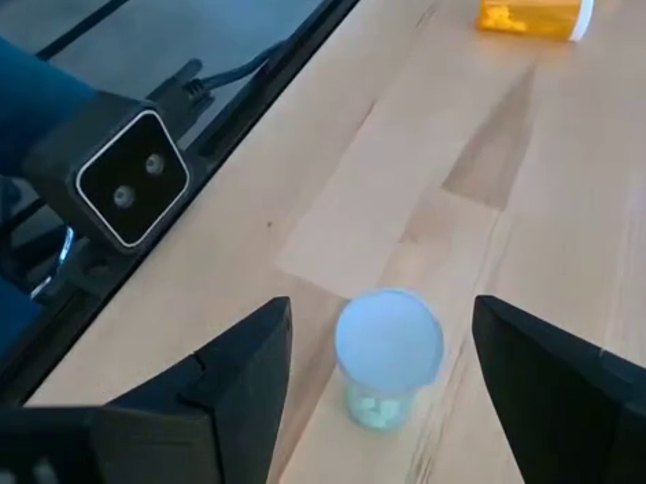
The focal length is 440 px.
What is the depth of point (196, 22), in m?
1.683
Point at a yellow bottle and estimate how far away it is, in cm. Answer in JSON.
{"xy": [545, 13], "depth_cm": 26.4}
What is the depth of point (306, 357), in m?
0.165
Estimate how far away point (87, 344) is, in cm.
16.8
